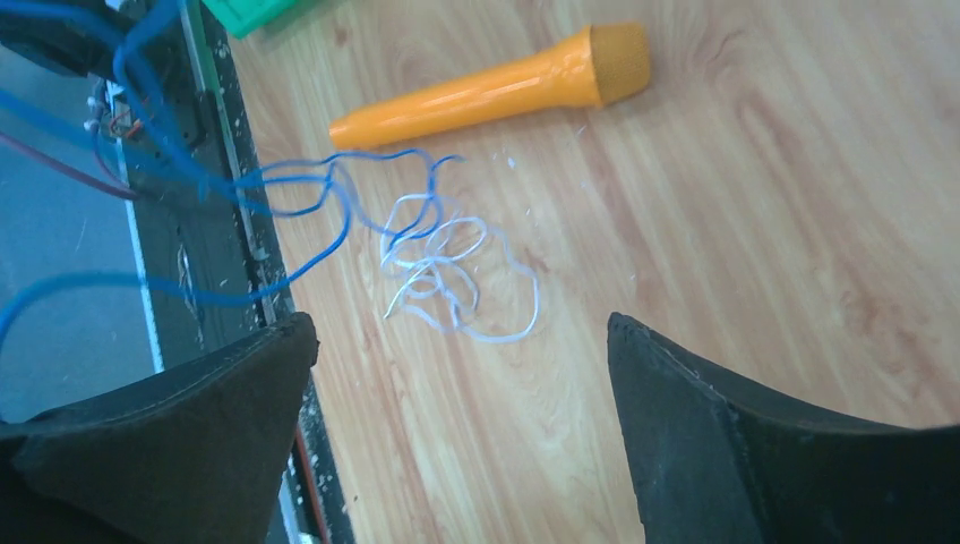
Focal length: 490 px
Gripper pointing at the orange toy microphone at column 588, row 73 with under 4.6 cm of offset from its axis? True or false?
false

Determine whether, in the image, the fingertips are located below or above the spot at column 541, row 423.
above

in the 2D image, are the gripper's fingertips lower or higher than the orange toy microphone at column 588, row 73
lower

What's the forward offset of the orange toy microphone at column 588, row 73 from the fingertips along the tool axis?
19.0 cm

